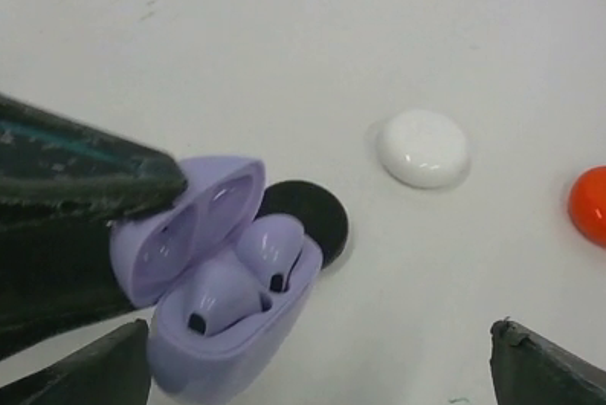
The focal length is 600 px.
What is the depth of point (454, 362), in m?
0.27
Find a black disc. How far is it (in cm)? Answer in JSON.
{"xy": [303, 200], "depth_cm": 28.7}
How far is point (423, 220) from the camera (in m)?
0.31
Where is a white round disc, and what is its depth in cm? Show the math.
Position in the image: (422, 147)
Edges: (377, 148), (467, 148)
Apparent size = 467 - 377 = 90 px
Physical size: about 4.8 cm
Distance = focal length * physical size / apparent size = 600 * 4.8 / 90 = 32.0 cm
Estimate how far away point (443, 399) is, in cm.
26.0
